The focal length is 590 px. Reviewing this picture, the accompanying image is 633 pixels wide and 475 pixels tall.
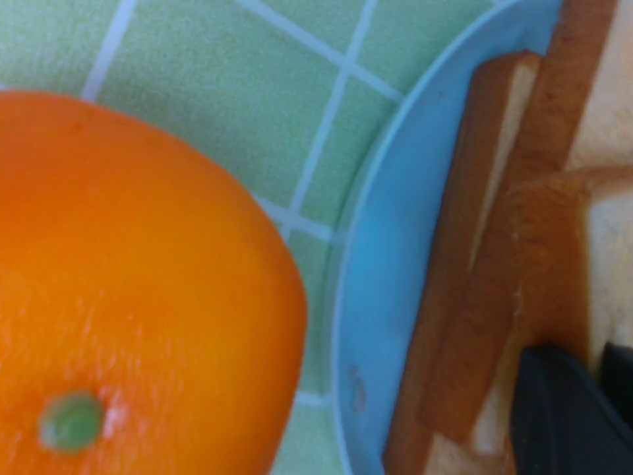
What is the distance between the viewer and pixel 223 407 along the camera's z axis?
0.236ft

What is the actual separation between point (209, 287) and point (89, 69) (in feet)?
0.226

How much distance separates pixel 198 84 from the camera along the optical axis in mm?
130

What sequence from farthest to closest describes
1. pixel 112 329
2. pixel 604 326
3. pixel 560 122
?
1. pixel 560 122
2. pixel 604 326
3. pixel 112 329

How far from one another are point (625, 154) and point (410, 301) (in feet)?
0.199

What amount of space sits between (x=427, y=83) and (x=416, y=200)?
0.097 feet

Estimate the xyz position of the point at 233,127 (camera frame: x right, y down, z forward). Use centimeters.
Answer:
(-1.8, -2.4, 13.3)

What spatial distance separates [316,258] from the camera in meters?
0.141

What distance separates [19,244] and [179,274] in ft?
0.059

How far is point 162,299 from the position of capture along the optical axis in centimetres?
7.1

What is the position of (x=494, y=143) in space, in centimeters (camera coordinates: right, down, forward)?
(4.4, -2.3, 14.7)

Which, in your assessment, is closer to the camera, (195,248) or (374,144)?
(195,248)

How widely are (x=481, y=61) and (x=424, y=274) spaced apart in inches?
2.27

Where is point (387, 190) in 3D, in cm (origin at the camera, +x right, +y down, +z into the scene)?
(1.8, -1.2, 14.6)

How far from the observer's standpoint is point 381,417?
146mm

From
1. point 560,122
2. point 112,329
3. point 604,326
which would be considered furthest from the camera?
point 560,122

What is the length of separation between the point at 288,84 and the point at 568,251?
7.2cm

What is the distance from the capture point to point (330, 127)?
0.143 metres

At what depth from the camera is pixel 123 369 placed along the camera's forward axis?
0.071 metres

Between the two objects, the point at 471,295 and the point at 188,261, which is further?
the point at 471,295

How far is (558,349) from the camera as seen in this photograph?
108 millimetres

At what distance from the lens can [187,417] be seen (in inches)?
2.74
